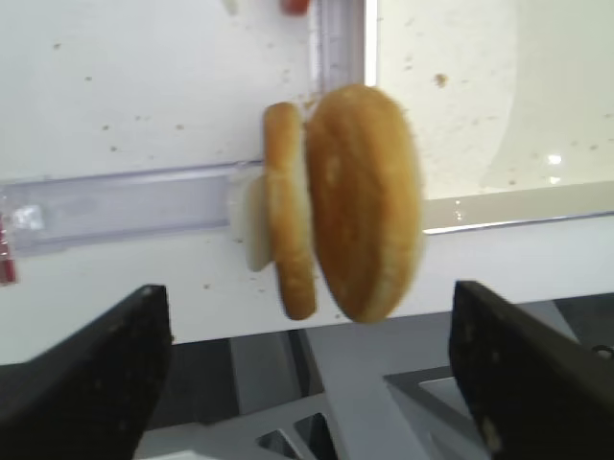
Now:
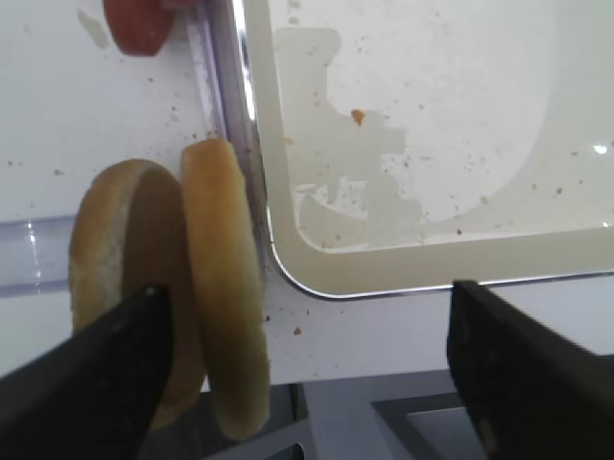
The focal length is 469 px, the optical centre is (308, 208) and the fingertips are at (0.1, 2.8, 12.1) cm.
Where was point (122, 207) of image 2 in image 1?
[300, 131]
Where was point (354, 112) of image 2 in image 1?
[438, 76]
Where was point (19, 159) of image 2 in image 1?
[147, 113]
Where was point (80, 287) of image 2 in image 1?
[279, 186]
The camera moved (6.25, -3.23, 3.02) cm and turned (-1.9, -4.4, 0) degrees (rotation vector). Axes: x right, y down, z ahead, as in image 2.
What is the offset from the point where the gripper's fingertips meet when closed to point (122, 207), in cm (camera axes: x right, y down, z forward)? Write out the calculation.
Match in image 1: (300, 131)
Lens distortion: small
Corrected for the turn = (300, 131) rotated by (1.9, 4.4, 0) degrees = (336, 115)
Parallax in x = 336 - 122 = 214 px
Pixels from centre = 336 - 308 = 28 px
Depth = (focal length * move right - pixels from centre * move ahead) / parallax = (469 * 6.25 - 28 * 3.02) / 214 = (2931.25 - 84.56) / 214 = 2846.69 / 214 = 13.3 cm
Right of the camera = (x - centre x) * depth / focal length = (122 - 308) * 13.3 / 469 = -5.3 cm
Down from the camera = (y - centre y) * depth / focal length = (207 - 208) * 13.3 / 469 = 0.0 cm
Offset = (right, down, depth) - fingertips = (-5.3, 0.0, 13.3) - (0.1, 2.8, 12.1) = (-5.4, -2.8, 1.2) cm
Would the fingertips close on that exact spot? no
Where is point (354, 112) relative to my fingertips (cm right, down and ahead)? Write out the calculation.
Match in image 1: (438, 76)
Lens distortion: small
Corrected for the turn = (438, 76) rotated by (1.9, 4.4, 0) degrees = (479, 56)
Parallax in x = 479 - 354 = 125 px
Pixels from centre = 479 - 308 = 171 px
Depth = (focal length * move right - pixels from centre * move ahead) / parallax = (469 * 6.25 - 171 * 3.02) / 125 = (2931.25 - 516.42) / 125 = 2414.83 / 125 = 19.3 cm
Right of the camera = (x - centre x) * depth / focal length = (354 - 308) * 19.3 / 469 = 1.9 cm
Down from the camera = (y - centre y) * depth / focal length = (112 - 208) * 19.3 / 469 = -4.0 cm
Offset = (right, down, depth) - fingertips = (1.9, -4.0, 19.3) - (0.1, 2.8, 12.1) = (1.8, -6.8, 7.2) cm
Would the fingertips close on that exact spot? no
